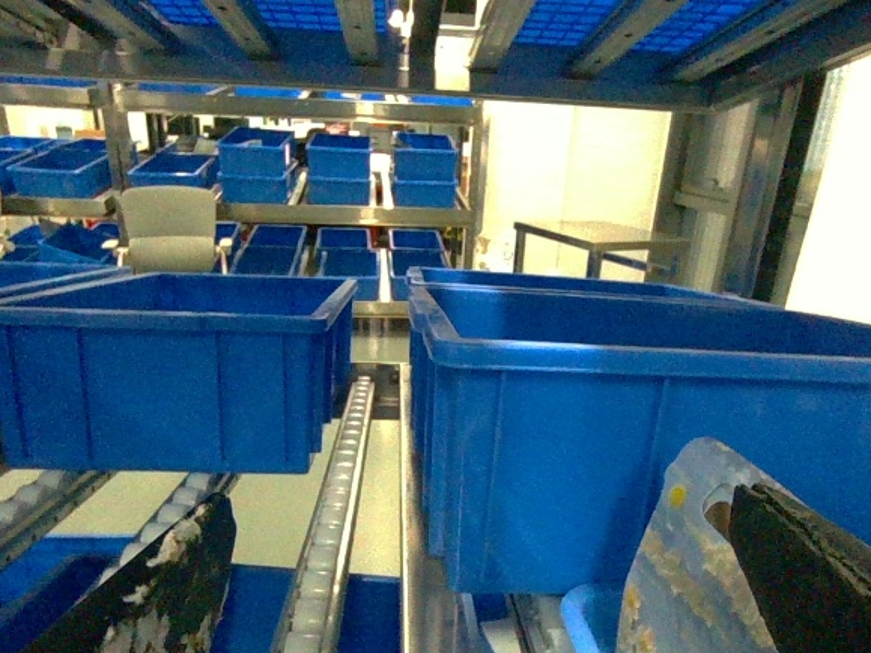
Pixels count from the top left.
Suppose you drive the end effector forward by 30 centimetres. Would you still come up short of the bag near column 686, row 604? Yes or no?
no

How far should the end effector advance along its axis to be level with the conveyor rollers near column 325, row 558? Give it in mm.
271 millimetres

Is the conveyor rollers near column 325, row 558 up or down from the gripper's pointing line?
down

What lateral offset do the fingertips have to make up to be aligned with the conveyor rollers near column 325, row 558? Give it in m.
left by 0.098 metres

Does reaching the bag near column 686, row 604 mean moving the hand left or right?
right

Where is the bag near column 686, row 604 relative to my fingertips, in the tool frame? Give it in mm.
right by 109 millimetres; down by 167 millimetres; forward by 112 millimetres

